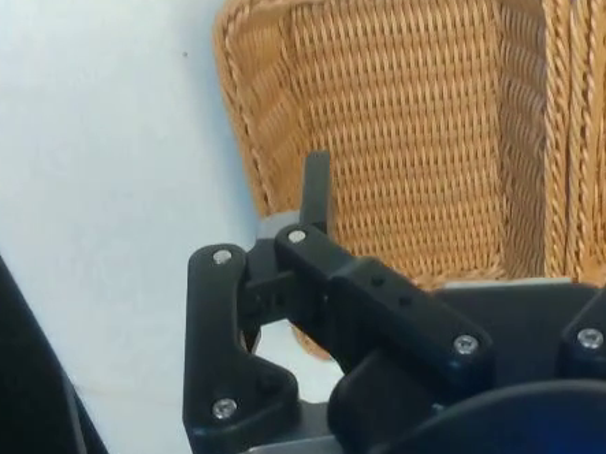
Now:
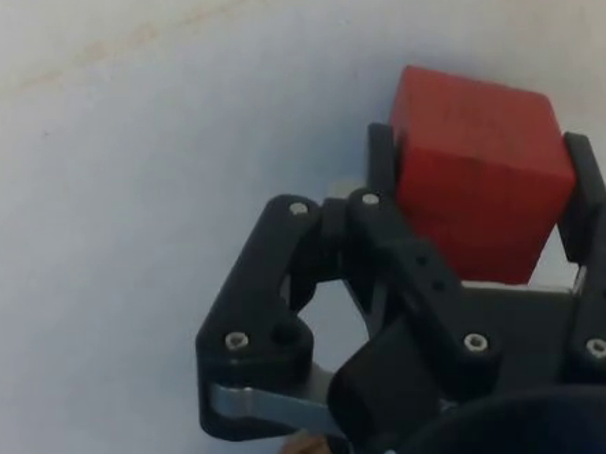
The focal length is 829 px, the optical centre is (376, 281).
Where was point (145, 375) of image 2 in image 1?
out of view
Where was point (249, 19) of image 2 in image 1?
out of view
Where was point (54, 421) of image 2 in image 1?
out of view
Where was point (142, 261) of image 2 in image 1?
out of view
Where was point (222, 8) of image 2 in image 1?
out of view
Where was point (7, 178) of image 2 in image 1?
out of view
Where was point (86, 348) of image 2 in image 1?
out of view
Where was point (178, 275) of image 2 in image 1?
out of view
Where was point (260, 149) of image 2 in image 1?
out of view
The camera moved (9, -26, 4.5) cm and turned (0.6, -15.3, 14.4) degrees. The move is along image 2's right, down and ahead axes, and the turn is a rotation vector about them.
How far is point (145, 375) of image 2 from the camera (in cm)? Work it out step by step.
Match in image 1: out of view, so can't triangulate
Estimated depth ≈ 42.4 cm
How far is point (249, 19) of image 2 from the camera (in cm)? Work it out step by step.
Match in image 1: out of view, so can't triangulate
Estimated depth ≈ 29.5 cm
